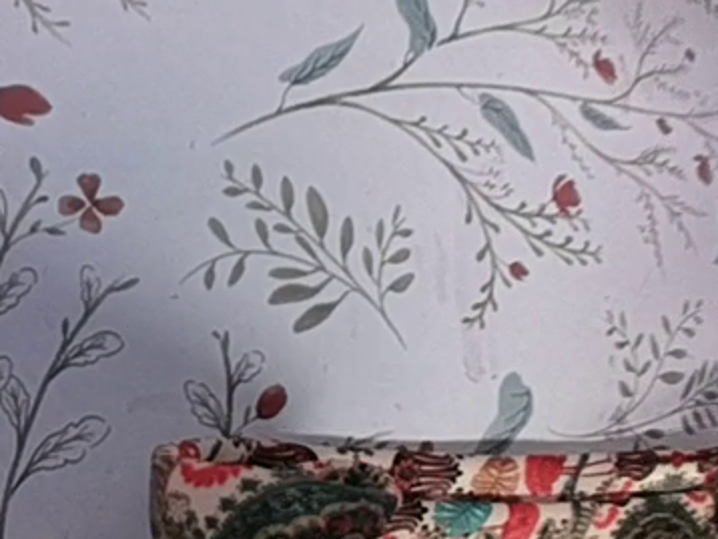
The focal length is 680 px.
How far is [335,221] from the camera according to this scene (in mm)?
155

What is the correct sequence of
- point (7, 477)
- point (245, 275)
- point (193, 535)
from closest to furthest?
point (193, 535), point (7, 477), point (245, 275)

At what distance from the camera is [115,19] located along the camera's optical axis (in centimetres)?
13.8

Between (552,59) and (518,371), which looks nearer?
(518,371)

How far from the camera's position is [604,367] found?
0.187 m

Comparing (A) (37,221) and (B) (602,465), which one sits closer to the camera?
(A) (37,221)

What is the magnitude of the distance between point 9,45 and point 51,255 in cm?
4.8

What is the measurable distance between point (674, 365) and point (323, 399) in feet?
0.404

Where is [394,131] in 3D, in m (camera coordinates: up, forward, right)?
(0.034, 0.166, 0.009)

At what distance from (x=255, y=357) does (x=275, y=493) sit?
64mm

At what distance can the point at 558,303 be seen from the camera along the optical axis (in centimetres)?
18.2

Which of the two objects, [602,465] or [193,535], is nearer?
[193,535]

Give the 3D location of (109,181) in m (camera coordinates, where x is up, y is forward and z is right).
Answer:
(0.018, 0.133, -0.051)

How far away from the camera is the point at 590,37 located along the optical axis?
8.24 inches

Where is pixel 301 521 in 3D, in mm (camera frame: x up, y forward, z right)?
(-31, 79, -6)

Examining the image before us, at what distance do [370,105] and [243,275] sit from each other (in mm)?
54

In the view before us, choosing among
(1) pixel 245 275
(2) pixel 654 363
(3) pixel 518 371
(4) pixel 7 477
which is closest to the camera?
(4) pixel 7 477

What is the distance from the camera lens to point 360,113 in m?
0.162

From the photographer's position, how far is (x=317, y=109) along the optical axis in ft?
0.517

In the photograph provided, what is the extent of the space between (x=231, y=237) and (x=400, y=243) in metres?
0.041

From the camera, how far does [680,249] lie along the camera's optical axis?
0.698 ft

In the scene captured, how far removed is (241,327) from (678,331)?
145mm

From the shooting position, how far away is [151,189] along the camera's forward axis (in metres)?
0.136
